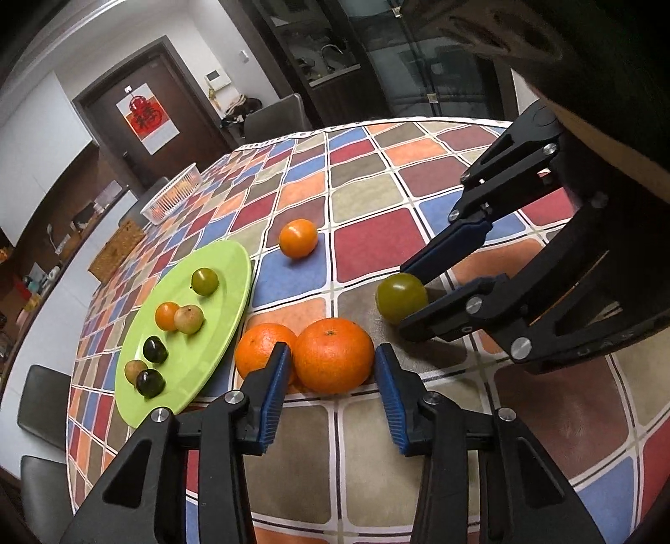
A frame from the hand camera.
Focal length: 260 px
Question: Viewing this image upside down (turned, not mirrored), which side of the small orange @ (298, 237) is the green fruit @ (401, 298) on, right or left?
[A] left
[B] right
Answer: [A] left

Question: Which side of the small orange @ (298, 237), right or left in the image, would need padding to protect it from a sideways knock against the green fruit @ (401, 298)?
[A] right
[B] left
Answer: [A] right

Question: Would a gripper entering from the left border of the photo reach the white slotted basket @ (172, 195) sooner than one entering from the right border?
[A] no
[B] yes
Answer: [B] yes

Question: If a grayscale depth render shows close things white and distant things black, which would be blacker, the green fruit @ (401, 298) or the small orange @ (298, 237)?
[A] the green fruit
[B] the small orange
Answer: [B] the small orange

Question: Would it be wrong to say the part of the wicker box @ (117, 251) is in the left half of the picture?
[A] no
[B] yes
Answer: [A] no

